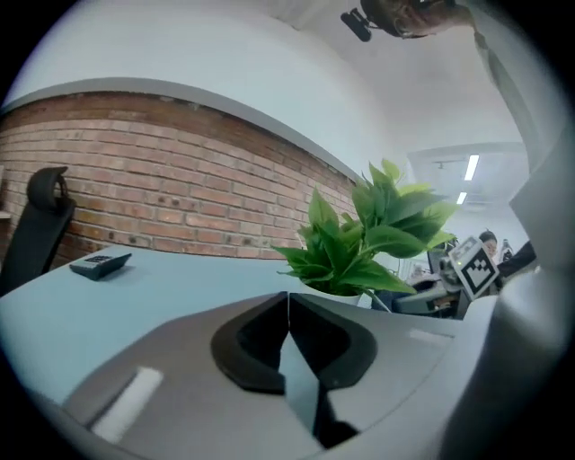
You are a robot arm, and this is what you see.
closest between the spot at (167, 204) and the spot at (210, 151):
the spot at (167, 204)
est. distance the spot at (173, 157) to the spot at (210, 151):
6.4 inches
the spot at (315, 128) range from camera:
26.2 inches
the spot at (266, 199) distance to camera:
26.9 inches
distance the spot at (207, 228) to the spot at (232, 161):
13.0 inches
